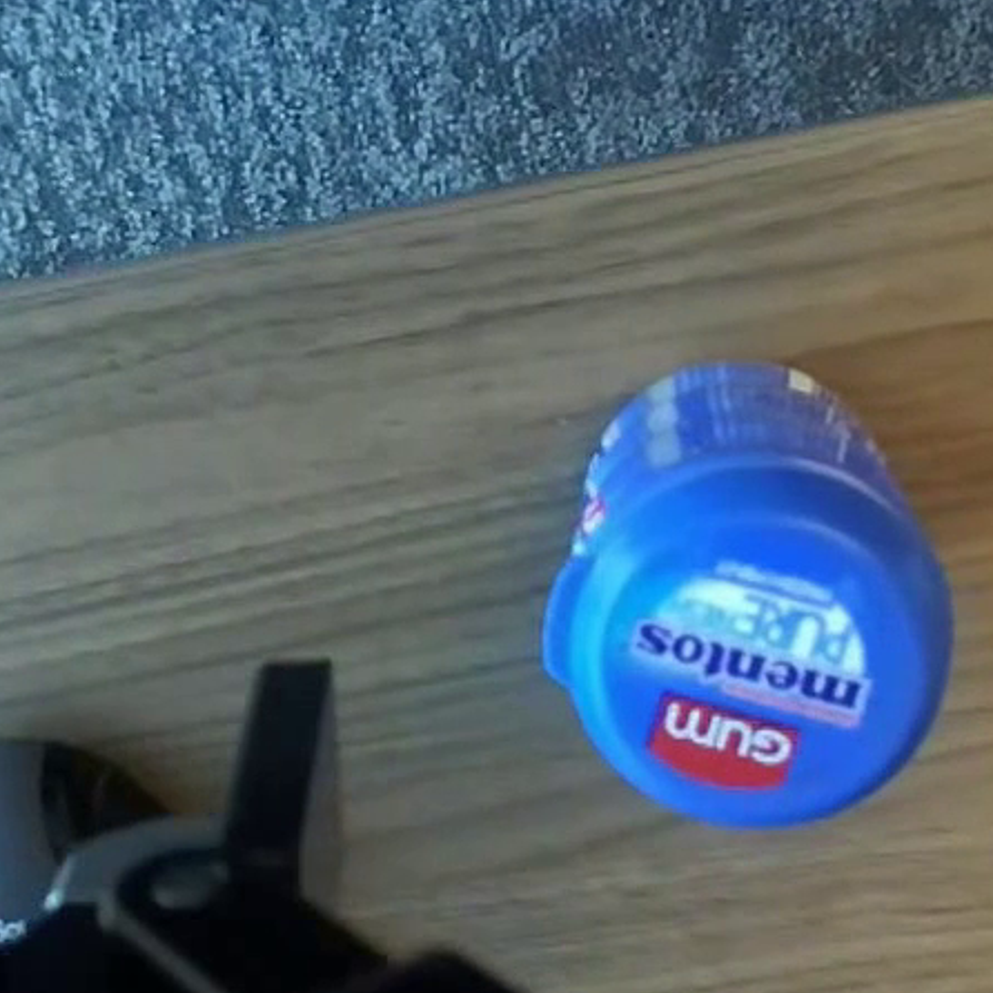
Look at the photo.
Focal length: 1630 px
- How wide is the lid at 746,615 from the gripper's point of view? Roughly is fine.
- Probably around 2 in.
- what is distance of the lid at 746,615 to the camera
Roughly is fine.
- Close to 9 in.
